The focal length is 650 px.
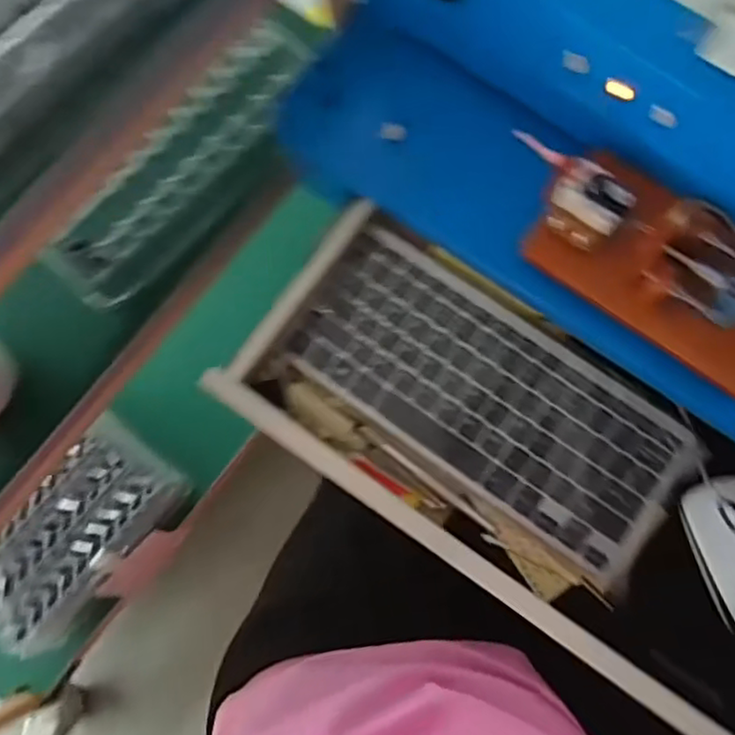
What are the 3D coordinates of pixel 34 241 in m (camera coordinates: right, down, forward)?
(-0.177, -0.069, 0.374)

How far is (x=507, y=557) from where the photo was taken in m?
0.435

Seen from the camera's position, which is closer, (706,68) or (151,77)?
(706,68)

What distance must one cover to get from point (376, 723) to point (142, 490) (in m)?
0.537

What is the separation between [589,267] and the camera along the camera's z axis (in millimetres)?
379

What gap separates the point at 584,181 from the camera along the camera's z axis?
36.0 cm

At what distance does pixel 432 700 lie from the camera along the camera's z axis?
381mm

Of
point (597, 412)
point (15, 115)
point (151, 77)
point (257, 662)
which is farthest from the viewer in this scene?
point (257, 662)

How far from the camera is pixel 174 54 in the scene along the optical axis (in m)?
0.372

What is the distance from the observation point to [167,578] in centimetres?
102.8

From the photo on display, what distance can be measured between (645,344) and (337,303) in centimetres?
21.6

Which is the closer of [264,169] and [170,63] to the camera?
[170,63]

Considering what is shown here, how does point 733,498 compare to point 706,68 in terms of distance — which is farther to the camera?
point 733,498

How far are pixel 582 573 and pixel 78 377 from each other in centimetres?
40.1

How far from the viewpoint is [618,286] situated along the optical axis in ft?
1.232

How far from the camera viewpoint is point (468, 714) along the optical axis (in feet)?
1.224

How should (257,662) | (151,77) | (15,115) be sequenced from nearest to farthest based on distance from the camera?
(15,115)
(151,77)
(257,662)

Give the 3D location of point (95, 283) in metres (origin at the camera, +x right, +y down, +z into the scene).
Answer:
(-0.202, -0.064, 0.519)

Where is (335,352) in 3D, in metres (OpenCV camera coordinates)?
(-0.021, -0.011, 0.470)

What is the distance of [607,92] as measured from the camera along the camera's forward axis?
0.361 meters

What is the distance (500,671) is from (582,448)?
15.6 centimetres

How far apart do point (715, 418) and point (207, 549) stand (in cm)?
82.0

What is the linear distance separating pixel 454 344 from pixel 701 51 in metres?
0.232
